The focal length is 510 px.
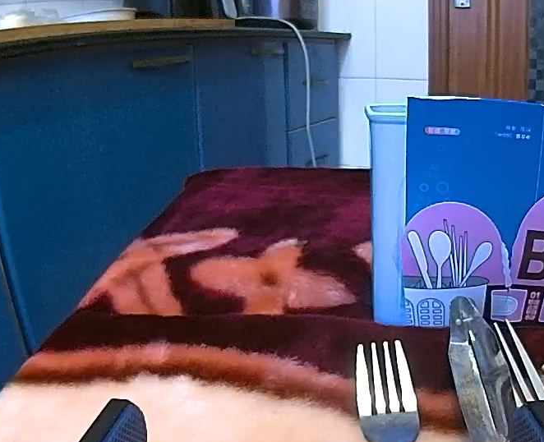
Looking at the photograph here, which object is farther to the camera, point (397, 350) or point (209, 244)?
point (209, 244)

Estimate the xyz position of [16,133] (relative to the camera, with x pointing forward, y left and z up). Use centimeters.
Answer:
(60.2, 33.8, 11.9)

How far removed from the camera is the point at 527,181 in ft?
0.711

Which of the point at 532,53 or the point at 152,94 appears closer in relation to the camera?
the point at 152,94

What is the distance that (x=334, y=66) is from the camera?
156.0cm

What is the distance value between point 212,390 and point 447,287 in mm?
126

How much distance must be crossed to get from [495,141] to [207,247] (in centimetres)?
21.9

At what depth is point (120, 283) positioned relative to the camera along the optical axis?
339mm

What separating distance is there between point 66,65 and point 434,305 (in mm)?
619

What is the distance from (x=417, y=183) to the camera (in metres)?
0.233

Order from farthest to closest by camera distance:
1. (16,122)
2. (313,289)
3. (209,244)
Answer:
(16,122), (209,244), (313,289)

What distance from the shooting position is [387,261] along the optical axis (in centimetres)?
25.5

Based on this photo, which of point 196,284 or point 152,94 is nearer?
point 196,284

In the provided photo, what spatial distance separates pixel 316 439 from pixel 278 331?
7.8 centimetres

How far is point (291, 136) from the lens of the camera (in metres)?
1.339

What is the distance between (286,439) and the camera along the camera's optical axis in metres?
0.182

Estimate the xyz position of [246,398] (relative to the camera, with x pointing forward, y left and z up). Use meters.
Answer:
(0.207, 0.012, -0.075)

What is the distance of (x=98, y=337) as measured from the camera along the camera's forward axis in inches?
10.31

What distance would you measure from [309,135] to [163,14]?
54.5 centimetres

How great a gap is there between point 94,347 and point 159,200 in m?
0.659

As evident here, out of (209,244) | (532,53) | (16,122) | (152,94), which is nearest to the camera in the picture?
(209,244)

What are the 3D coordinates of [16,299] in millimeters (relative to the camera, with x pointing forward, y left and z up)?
(631, 355, -99)

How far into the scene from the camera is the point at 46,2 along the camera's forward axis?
113.6cm
